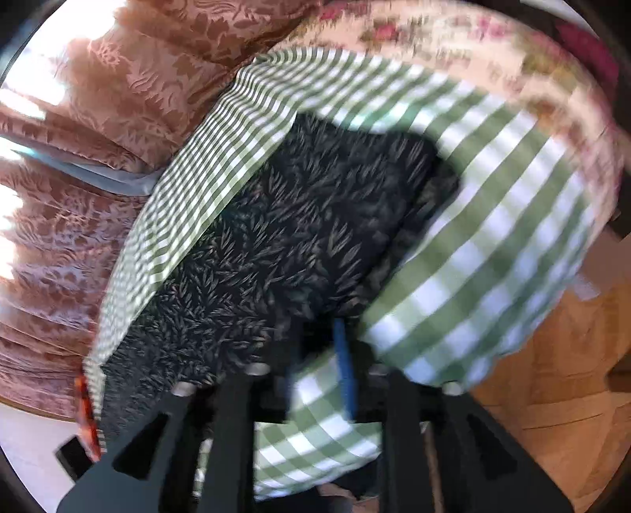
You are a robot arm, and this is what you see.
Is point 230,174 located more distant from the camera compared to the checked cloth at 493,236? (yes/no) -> Yes.
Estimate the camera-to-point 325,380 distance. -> 135 millimeters.
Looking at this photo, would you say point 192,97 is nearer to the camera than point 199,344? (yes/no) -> No.
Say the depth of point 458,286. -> 114 millimeters.
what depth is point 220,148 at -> 322 millimeters.
